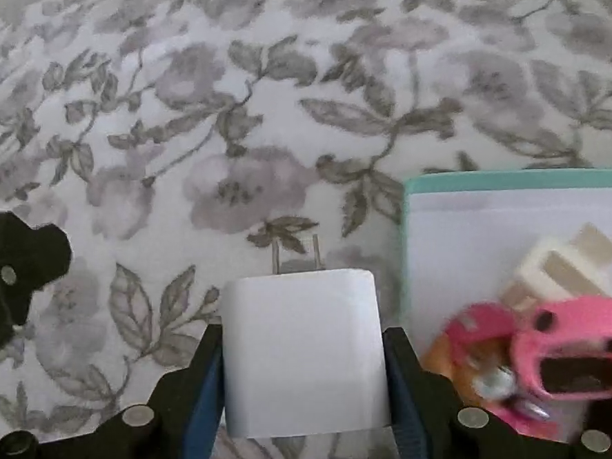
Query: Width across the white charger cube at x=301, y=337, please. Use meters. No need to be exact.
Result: ~0.04 m
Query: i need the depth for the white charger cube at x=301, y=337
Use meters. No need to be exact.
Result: ~0.10 m
